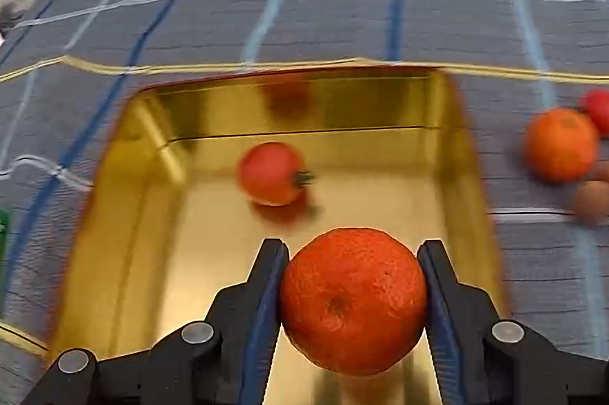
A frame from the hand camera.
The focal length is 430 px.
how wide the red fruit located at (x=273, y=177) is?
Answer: ~0.033 m
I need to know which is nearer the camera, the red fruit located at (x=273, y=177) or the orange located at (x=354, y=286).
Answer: the orange
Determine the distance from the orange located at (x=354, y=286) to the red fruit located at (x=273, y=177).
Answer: ~0.120 m
